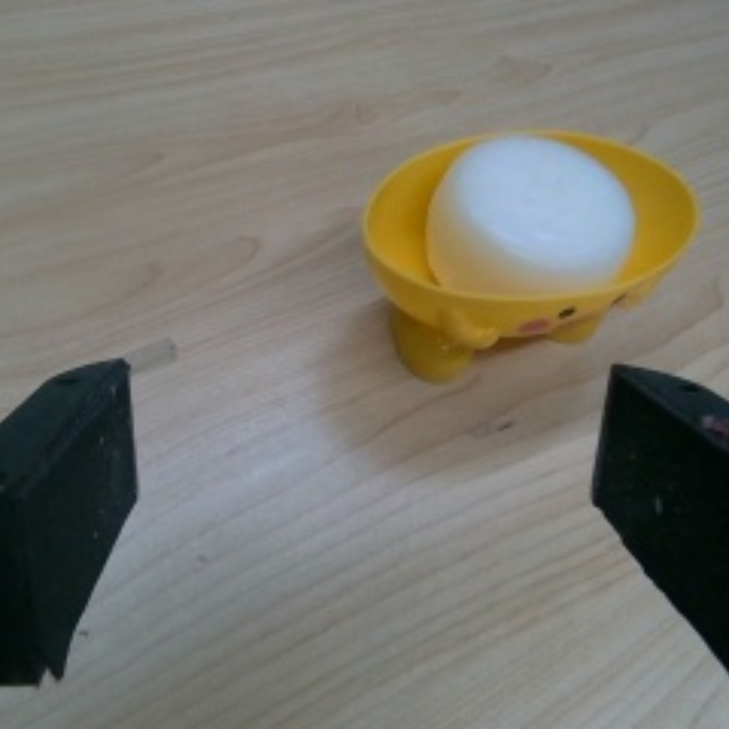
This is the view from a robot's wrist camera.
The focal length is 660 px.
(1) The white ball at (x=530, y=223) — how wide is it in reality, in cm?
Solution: ~6.5 centimeters.
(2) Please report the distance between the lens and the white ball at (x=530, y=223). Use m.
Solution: ~0.205 meters.
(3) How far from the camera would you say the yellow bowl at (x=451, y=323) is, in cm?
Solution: ~20.7 centimeters.
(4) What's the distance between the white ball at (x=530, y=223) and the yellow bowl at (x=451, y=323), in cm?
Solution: ~3.9 centimeters.
